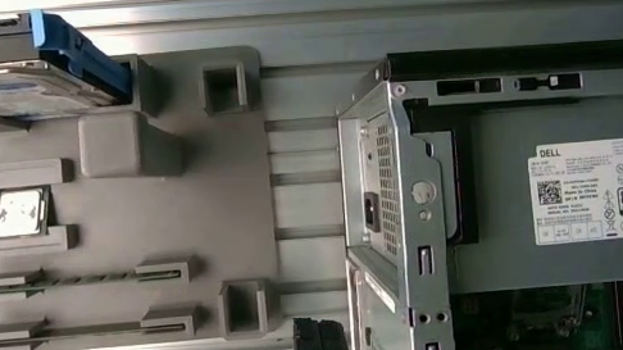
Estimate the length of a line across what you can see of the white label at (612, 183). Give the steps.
True size ≈ 4.2 cm
Endpoints: (609, 139), (617, 238)
Size in pixels = sqrt((617 - 609)^2 + (238 - 139)^2) = 99 px
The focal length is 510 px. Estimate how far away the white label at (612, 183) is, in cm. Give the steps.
Distance from the camera = focal length * true size / size in pixels = 510 * 4.2 / 99 = 21.6 cm
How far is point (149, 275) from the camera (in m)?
0.348
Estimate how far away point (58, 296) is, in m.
0.361
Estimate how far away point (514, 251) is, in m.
0.214
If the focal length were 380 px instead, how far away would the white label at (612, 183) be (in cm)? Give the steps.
Distance from the camera = focal length * true size / size in pixels = 380 * 4.2 / 99 = 16.1 cm
